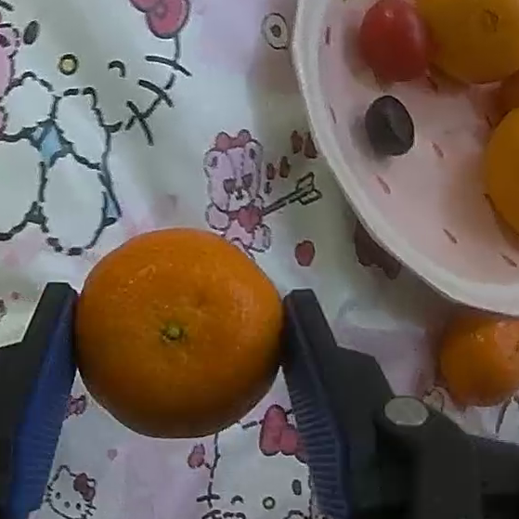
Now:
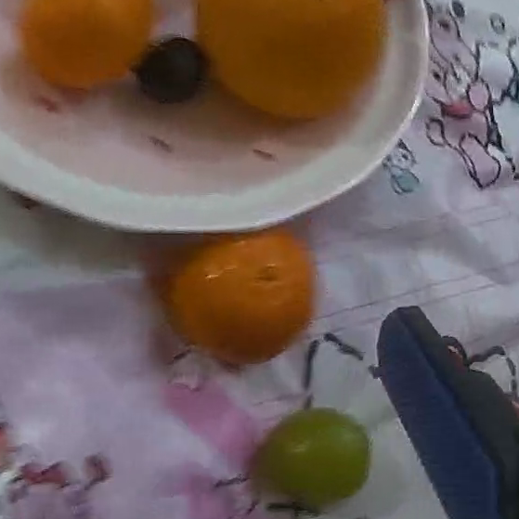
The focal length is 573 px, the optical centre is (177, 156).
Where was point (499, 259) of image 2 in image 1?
out of view
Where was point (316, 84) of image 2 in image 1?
out of view
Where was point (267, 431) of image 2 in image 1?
hidden
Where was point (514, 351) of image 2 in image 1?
out of view
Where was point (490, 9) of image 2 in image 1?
out of view
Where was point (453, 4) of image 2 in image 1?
out of view
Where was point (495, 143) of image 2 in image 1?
out of view
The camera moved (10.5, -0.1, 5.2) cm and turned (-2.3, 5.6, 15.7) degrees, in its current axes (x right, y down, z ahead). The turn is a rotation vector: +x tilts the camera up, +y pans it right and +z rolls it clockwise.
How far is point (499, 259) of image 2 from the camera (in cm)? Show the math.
Match in image 1: out of view, so can't triangulate
Depth by eye: about 18.6 cm
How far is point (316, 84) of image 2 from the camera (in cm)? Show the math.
Match in image 1: out of view, so can't triangulate
Depth by eye: about 17.2 cm
